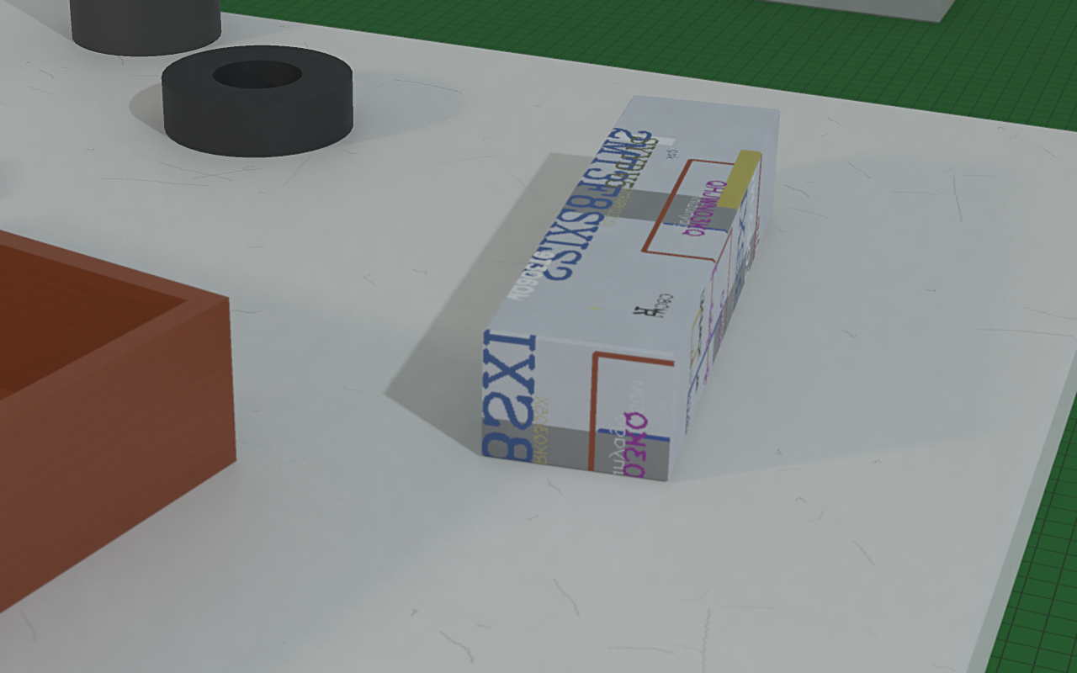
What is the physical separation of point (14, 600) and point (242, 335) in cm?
14.5

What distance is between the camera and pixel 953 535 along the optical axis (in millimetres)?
505

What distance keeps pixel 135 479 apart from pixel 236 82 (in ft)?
0.968

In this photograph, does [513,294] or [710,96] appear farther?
[710,96]

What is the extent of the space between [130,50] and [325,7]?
104.29 inches

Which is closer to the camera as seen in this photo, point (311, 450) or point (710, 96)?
point (311, 450)

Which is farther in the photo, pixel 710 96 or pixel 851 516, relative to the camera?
pixel 710 96

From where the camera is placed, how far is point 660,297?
1.767ft

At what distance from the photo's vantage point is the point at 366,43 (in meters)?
0.844

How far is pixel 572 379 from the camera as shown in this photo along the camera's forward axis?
51.8cm

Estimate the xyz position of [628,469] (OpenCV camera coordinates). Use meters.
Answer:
(0.023, 0.034, 0.525)

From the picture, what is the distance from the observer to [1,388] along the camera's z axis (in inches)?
21.91

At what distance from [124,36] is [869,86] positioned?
241.7cm

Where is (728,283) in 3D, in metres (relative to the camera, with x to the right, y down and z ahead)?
(0.054, -0.015, 0.595)

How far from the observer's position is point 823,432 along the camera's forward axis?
55.1 cm

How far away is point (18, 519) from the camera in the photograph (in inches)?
18.19

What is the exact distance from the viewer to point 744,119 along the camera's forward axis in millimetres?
664
